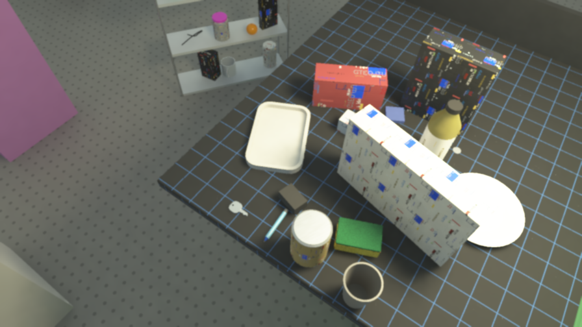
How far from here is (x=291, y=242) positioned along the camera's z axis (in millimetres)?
746

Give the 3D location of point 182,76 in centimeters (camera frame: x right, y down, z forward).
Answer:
(-64.1, -51.5, 231.7)

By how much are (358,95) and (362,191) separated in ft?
0.84

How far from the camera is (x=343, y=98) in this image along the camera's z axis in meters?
0.99

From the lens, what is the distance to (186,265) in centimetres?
168.8

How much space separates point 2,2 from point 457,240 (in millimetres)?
1874

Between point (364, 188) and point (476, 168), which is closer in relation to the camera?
point (364, 188)

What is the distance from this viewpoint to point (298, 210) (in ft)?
2.74

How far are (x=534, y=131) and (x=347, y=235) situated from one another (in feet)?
1.93

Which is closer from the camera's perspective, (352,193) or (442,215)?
(442,215)

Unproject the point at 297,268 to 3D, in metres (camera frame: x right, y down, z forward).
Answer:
(0.013, 0.208, 0.773)

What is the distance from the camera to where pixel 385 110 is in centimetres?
100.9

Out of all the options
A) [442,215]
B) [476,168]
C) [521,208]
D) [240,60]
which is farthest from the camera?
[240,60]

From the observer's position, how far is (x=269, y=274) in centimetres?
167.5

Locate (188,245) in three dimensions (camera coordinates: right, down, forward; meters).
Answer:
(-0.453, 0.364, 1.740)

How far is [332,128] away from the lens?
978 mm

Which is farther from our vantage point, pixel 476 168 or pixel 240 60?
pixel 240 60

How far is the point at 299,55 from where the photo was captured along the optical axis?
44.38 inches

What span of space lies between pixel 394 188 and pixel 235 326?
1081mm

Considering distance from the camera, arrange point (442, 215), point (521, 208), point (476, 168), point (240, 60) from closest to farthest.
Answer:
point (442, 215), point (521, 208), point (476, 168), point (240, 60)

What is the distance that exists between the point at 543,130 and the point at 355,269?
651 millimetres

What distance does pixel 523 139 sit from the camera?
97.2cm

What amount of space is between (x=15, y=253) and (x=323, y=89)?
61.48 inches
